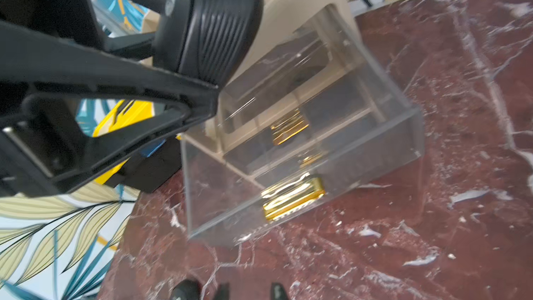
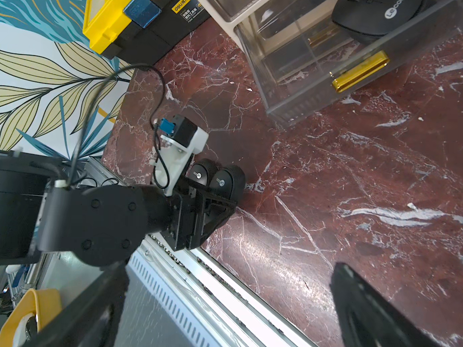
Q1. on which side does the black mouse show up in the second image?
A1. right

